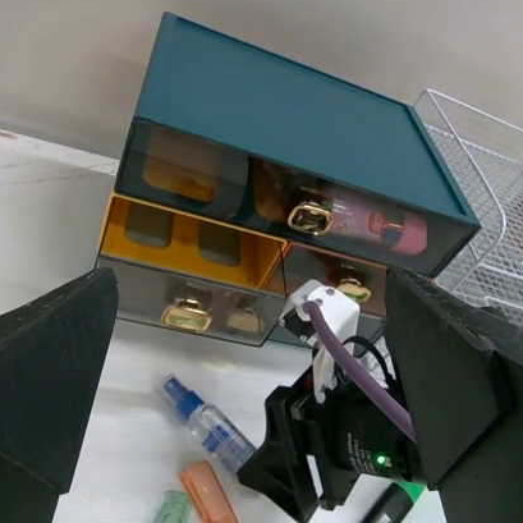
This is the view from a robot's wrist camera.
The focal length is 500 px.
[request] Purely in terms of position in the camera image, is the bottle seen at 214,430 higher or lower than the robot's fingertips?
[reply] lower
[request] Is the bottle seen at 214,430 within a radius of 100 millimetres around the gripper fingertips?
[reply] no
